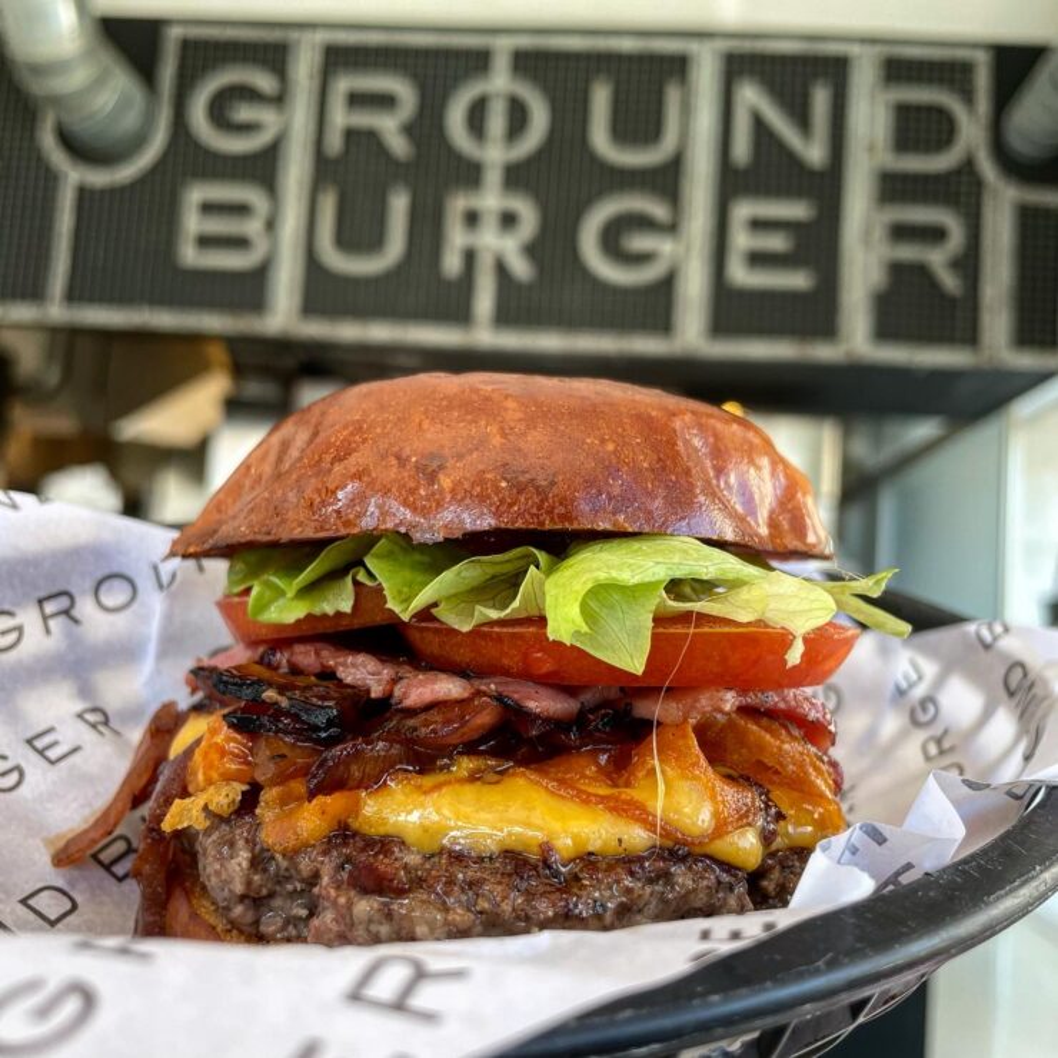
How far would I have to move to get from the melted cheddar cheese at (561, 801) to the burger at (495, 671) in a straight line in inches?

1

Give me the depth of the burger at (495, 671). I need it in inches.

11

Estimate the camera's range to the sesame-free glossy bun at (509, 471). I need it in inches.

11

